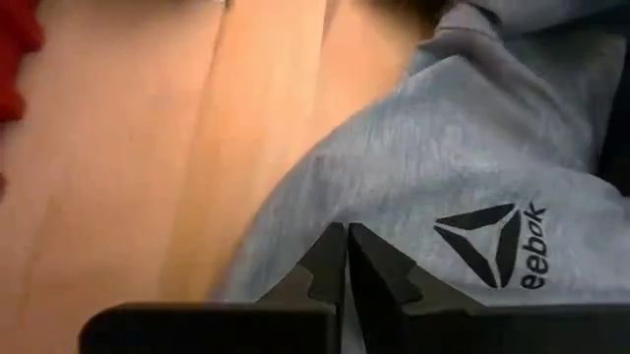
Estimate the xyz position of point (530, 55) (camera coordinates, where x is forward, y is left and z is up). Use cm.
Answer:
(14.8, -10.0, 5.9)

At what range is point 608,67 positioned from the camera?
0.139 metres

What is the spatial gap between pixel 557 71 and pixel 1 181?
236 millimetres

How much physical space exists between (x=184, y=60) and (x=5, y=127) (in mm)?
73

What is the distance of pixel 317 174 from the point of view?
11.3 centimetres

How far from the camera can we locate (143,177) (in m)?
0.123

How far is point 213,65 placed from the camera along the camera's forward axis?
0.139 metres

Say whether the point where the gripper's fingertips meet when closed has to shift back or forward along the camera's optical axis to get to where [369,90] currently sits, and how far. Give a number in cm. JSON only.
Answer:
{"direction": "forward", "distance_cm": 3.3}

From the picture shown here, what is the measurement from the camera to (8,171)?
119 millimetres

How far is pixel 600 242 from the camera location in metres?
0.123

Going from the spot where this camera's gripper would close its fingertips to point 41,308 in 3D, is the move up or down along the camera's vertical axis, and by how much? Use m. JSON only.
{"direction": "down", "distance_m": 0.025}

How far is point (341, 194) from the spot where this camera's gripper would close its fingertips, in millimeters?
15

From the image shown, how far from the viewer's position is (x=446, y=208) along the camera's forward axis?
119 millimetres

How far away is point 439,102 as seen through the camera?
0.134 meters

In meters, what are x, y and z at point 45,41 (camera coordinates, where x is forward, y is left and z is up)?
(0.135, 0.116, 0.059)

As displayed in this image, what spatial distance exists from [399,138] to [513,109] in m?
0.059

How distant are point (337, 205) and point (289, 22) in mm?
94

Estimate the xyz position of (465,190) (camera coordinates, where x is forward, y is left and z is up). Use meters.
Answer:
(0.121, -0.056, -0.004)

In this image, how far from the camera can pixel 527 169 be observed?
12.7 centimetres

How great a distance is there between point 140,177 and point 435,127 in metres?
0.119

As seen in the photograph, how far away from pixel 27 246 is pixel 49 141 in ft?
0.133

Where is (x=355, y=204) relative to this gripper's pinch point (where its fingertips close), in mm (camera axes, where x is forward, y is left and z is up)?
(0, -3, 11)
